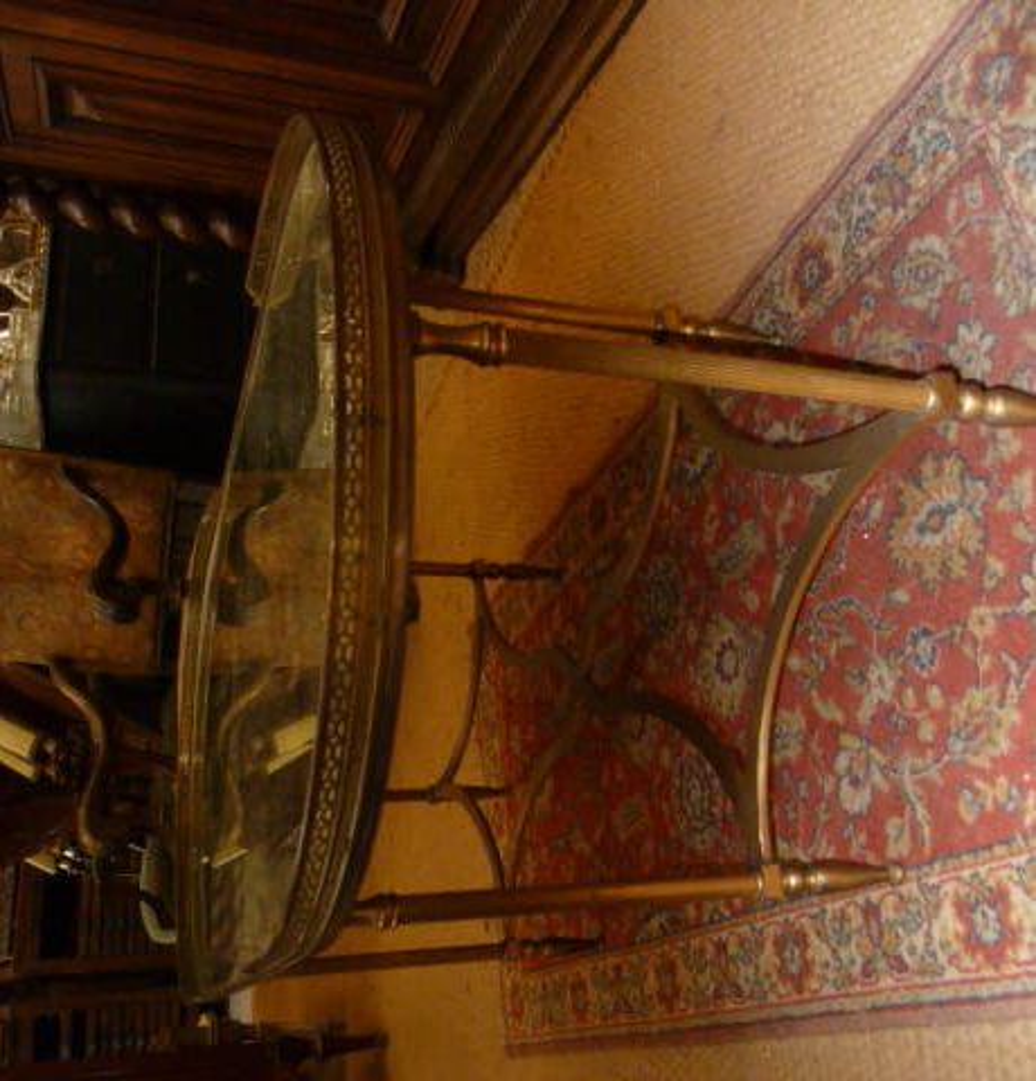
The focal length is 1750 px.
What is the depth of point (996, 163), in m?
1.313
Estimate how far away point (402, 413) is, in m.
1.138
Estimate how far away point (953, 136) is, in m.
1.354
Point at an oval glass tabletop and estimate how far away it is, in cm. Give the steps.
Pixel: (298, 577)
Edge pixels: (244, 983), (345, 124)
Size in pixels = sqrt((345 - 244)**2 + (983 - 124)**2) = 865 px
True size ~ 62.1 cm
Depth = focal length * true size / size in pixels = 1750 * 62.1 / 865 = 125.6 cm
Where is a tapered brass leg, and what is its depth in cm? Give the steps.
Pixel: (622, 892)
Edge pixels: (352, 910), (901, 874)
Size in pixels = sqrt((901 - 352)**2 + (910 - 874)**2) = 550 px
True size ~ 45.2 cm
Depth = focal length * true size / size in pixels = 1750 * 45.2 / 550 = 143.8 cm
